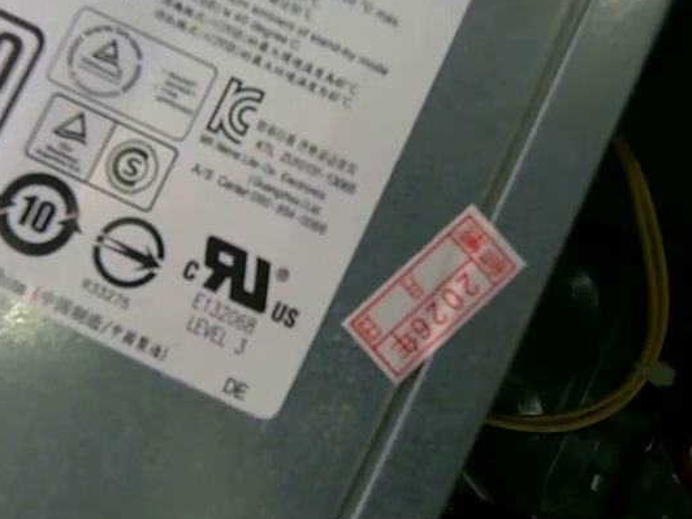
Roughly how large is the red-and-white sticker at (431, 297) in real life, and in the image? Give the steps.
Real span: about 1.5 cm
Edges: (369, 354), (500, 235)
Span in the image = sqrt((500 - 369)^2 + (354 - 235)^2) = 177 px
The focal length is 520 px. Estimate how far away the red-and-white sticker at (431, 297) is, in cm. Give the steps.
Distance from the camera = focal length * real span / span in the image = 520 * 1.5 / 177 = 4.4 cm
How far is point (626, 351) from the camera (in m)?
0.192
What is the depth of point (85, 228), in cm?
4.2
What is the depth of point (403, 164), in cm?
4.3
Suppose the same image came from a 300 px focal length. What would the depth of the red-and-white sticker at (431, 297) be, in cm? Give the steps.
Distance from the camera = focal length * real span / span in the image = 300 * 1.5 / 177 = 2.5 cm
